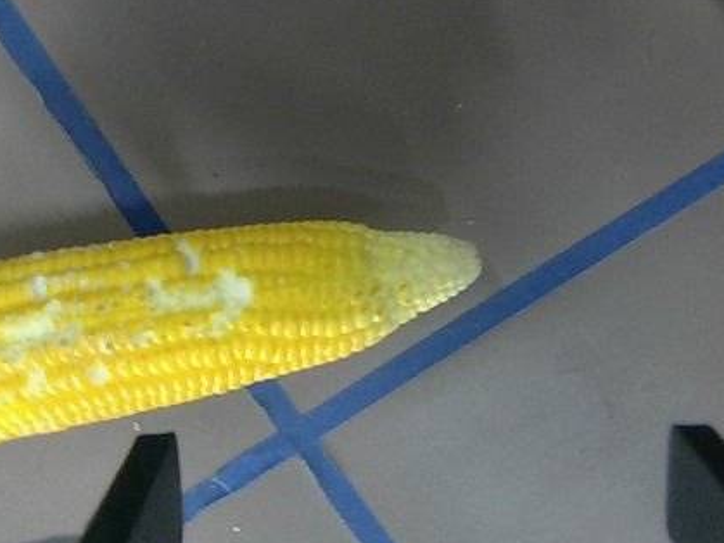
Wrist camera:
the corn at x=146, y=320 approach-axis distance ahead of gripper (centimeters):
6
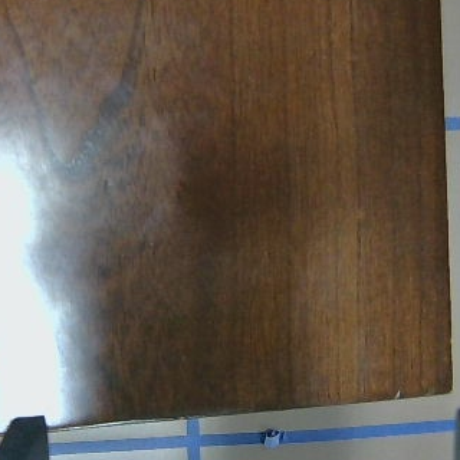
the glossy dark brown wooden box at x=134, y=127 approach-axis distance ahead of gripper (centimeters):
13
